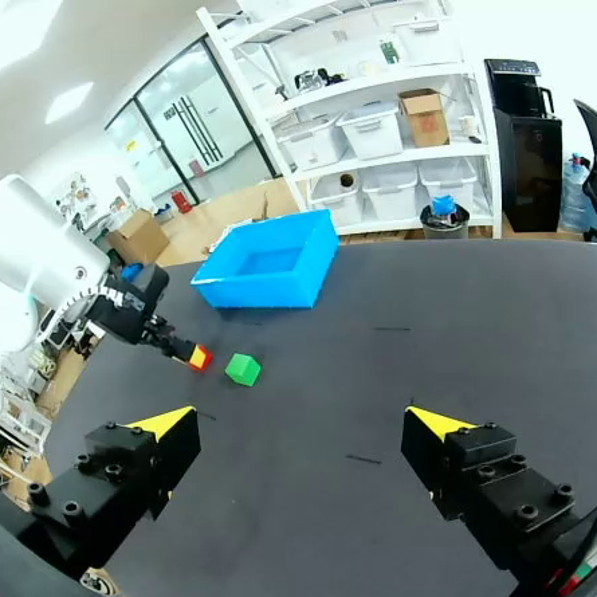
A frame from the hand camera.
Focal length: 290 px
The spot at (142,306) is six inches above the work surface.
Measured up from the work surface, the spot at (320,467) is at zero inches.
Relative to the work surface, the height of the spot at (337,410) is zero inches.
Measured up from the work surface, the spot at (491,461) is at seven inches.
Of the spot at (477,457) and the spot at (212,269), the spot at (212,269) is lower.
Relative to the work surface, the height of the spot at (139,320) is six inches.
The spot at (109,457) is nine inches above the work surface.
